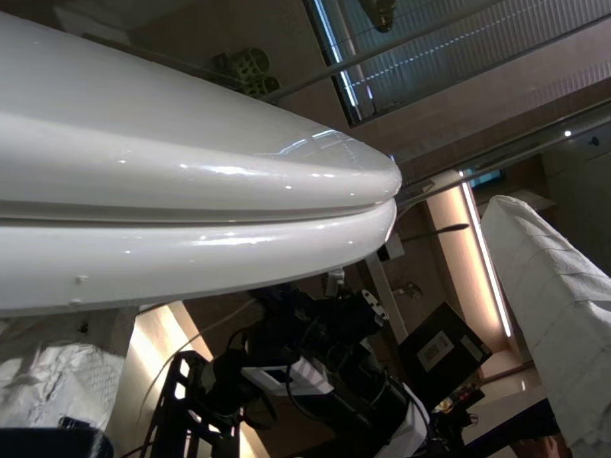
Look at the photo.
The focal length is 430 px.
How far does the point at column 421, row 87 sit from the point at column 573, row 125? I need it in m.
0.56m
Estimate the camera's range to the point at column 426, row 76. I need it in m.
1.61m
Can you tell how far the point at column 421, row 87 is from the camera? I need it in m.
1.62m
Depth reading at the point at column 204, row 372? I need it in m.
0.61m
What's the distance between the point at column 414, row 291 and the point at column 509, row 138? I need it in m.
0.77m
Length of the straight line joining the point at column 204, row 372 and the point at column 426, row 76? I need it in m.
1.39m
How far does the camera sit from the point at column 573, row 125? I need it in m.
1.21m
